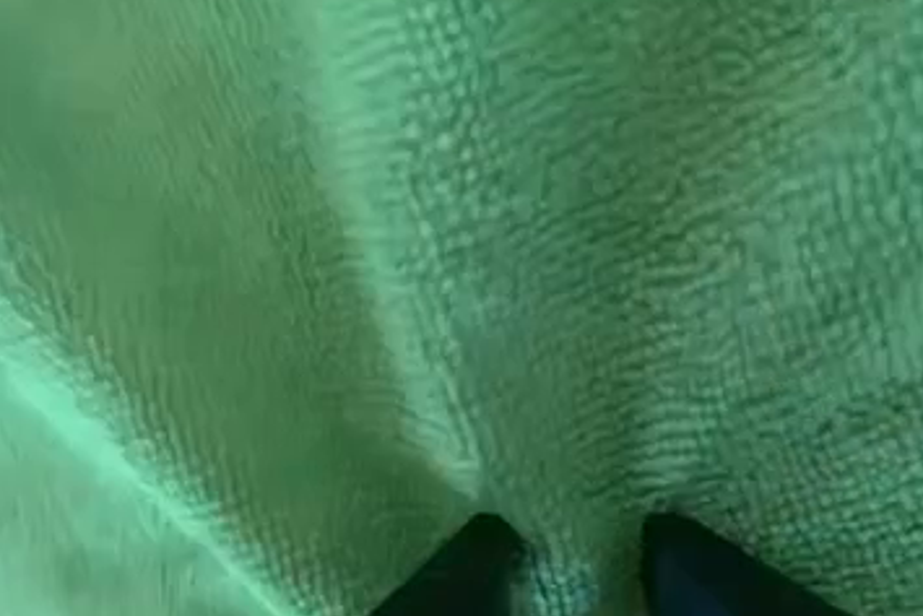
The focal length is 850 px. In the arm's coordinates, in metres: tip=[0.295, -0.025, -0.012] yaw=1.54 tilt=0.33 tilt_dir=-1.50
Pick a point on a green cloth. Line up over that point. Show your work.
Green cloth: pixel (243, 261)
Where the gripper would land: (567, 571)
Offset right in the image ≈ -0.046 m
Offset up in the image ≈ 0.037 m
Image right, in the arm's axes = (cos(yaw), sin(yaw)) = (cos(1.54), sin(1.54)) = (0.031, 1.000)
Image up, in the arm's axes = (-sin(yaw), cos(yaw)) = (-1.000, 0.031)
Move = offset right × image right + offset up × image up = -0.046 × (0.031, 1.000) + 0.037 × (-1.000, 0.031) = (-0.038, -0.045) m
Target = tip + move = (0.295, -0.025) + (-0.038, -0.045) = (0.257, -0.070) m
Length of the move = √((-0.038)² + (-0.045)²) = 0.059 m
Lined up already (within 0.02 m)? 0.059 ≥ 0.02, so no
